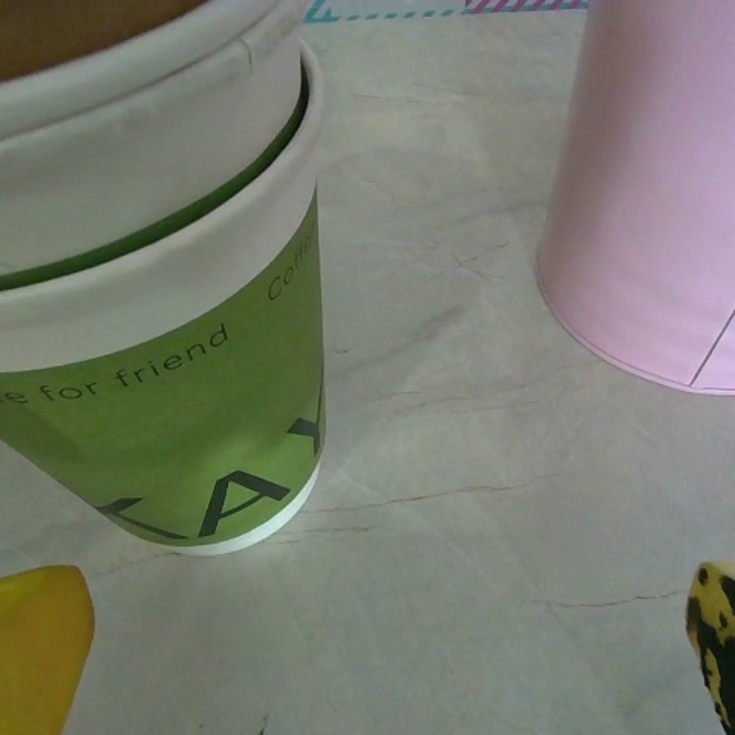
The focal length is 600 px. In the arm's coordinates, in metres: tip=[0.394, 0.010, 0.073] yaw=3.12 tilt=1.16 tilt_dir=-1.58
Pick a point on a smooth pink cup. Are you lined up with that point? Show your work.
Smooth pink cup: at (708, 253)
Where the gripper would land if it went straight down: (397, 688)
Error right in the image ≈ 0.080 m
Error up in the image ≈ 0.085 m
Image right, in the arm's axes = (cos(yaw), sin(yaw)) = (cos(3.12), sin(3.12)) = (-1.000, 0.022)
Image up, in the arm's axes = (-sin(yaw), cos(yaw)) = (-0.022, -1.000)
Move = error right × image right + error up × image up = 0.080 × (-1.000, 0.022) + 0.085 × (-0.022, -1.000) = (-0.082, -0.083) m
New position = tip + move = (0.394, 0.010) + (-0.082, -0.083) = (0.312, -0.073) m
Distance to move = √((-0.082)² + (-0.083)²) = 0.117 m
Lined up (within 0.02 m)? 0.117 ≥ 0.02, so no
